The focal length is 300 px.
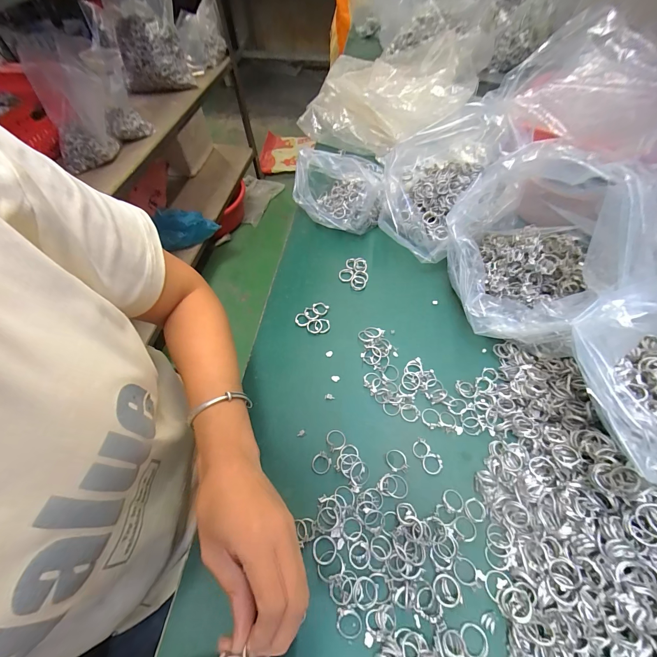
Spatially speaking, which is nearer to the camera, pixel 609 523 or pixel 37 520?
pixel 37 520

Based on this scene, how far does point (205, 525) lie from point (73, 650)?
23.3 centimetres

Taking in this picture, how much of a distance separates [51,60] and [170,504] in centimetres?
95.3

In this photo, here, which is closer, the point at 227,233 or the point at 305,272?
the point at 305,272

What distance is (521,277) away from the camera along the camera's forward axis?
381 millimetres

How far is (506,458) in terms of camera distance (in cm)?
30.9

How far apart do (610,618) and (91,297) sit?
1.459 ft

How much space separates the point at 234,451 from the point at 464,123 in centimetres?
50.3

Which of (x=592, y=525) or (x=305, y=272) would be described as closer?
(x=592, y=525)

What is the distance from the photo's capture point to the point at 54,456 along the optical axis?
16.2 centimetres

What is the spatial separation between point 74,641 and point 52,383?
0.934 ft

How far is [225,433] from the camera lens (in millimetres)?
253

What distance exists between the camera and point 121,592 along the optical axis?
271 mm

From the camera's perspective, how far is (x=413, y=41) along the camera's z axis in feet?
2.458

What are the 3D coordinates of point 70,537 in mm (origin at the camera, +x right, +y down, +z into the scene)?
(-146, 119, 170)

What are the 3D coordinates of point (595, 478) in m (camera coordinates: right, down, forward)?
(0.224, 0.125, 0.254)

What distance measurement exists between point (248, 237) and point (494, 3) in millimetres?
1123

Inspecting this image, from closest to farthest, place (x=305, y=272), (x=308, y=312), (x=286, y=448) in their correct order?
(x=286, y=448) < (x=308, y=312) < (x=305, y=272)

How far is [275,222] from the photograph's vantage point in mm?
1505

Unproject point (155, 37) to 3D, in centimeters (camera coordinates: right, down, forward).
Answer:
(-53.3, -89.8, 91.3)

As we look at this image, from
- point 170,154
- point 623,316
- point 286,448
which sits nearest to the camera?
point 623,316

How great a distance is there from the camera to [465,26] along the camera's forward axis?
2.383ft

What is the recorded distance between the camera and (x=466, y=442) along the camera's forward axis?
33.2cm
